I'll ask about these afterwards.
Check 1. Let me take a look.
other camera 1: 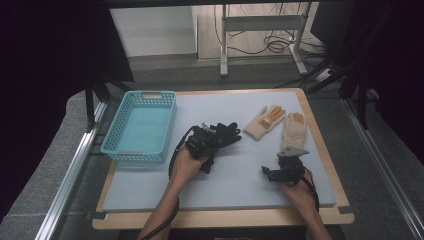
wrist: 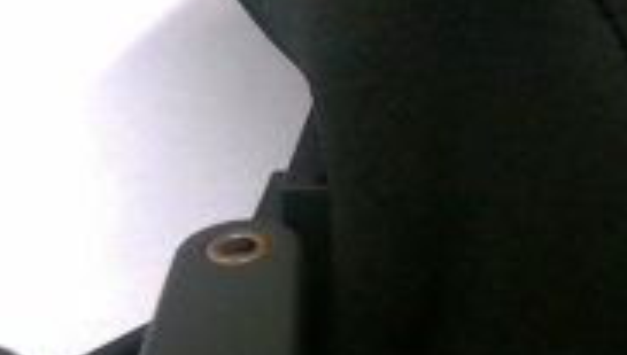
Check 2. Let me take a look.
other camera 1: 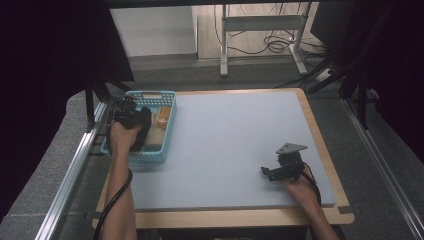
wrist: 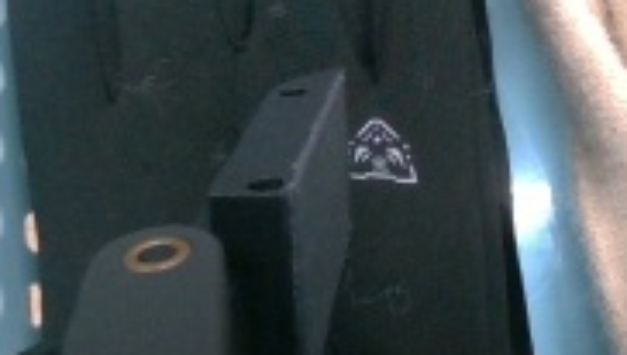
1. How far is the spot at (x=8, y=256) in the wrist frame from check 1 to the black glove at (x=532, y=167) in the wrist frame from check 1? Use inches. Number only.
4.0
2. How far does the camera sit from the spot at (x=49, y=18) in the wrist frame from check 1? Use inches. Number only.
6.0
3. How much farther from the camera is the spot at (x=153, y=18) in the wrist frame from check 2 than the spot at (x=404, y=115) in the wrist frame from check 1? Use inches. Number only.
3.0
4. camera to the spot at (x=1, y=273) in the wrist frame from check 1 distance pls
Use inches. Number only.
5.5
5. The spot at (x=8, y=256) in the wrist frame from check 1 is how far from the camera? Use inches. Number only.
5.6
